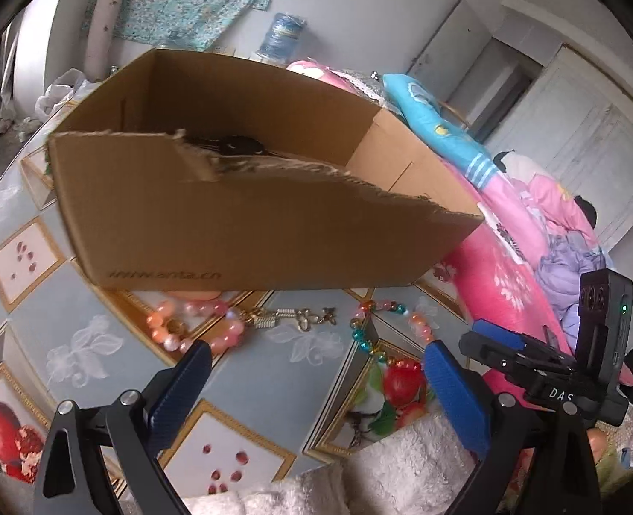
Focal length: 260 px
In this image, which is closer: the spot at pixel 476,190 or the spot at pixel 162,254?
[1] the spot at pixel 162,254
[2] the spot at pixel 476,190
[1] the spot at pixel 162,254
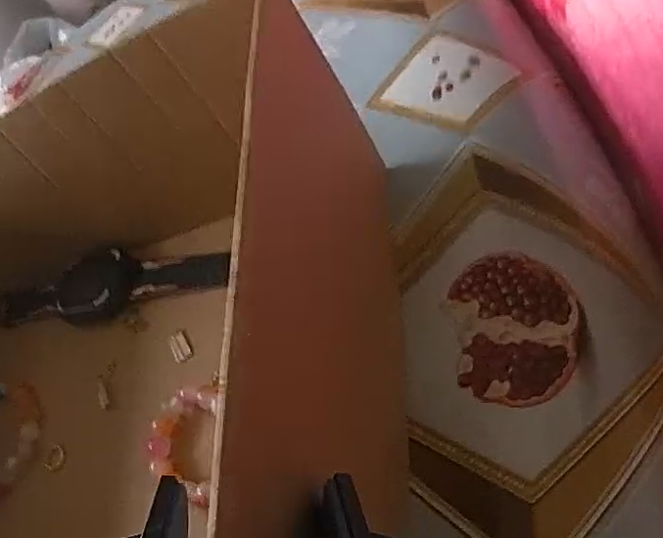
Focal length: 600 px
In this image, which is closer: the spot at pixel 498,251 or the spot at pixel 102,281?
[1] the spot at pixel 102,281
[2] the spot at pixel 498,251
[2] the spot at pixel 498,251
